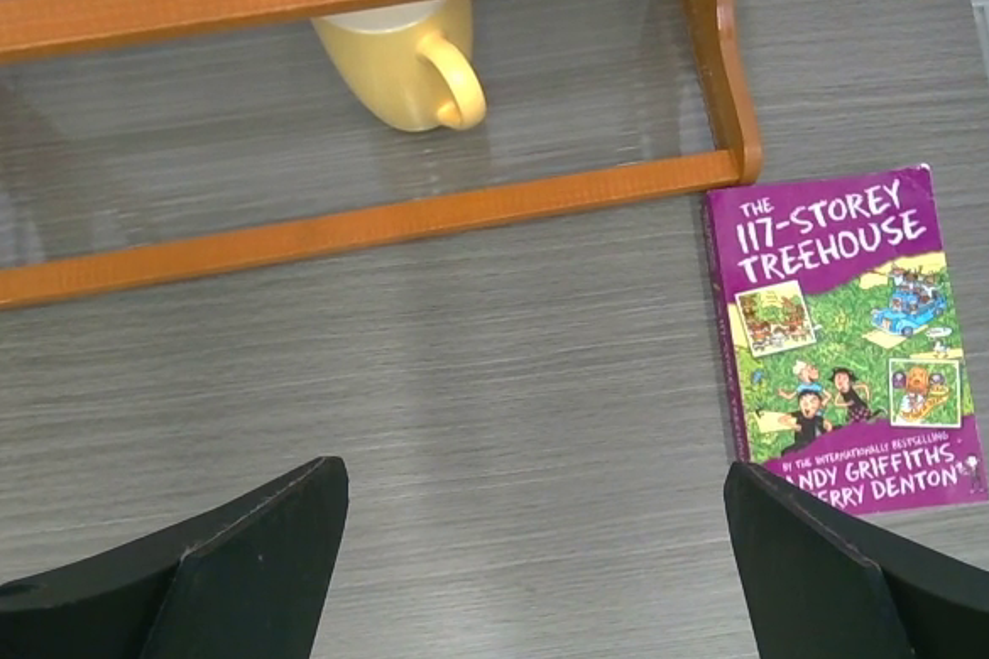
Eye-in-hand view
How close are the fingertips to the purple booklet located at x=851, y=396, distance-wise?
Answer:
28.0 centimeters
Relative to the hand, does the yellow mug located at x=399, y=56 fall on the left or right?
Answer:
left
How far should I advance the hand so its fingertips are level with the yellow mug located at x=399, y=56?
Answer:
23.8 centimeters
